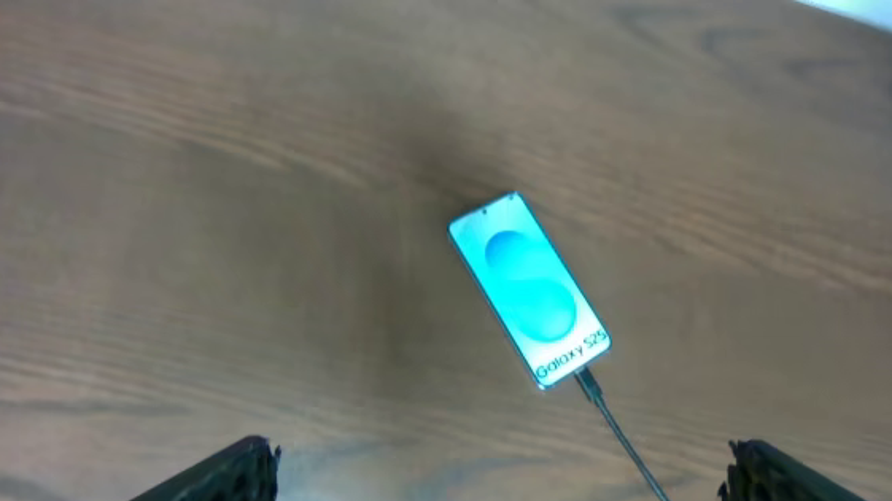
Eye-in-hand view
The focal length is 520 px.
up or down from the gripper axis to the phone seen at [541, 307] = down
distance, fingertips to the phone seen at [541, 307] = 30cm
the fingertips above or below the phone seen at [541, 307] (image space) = below
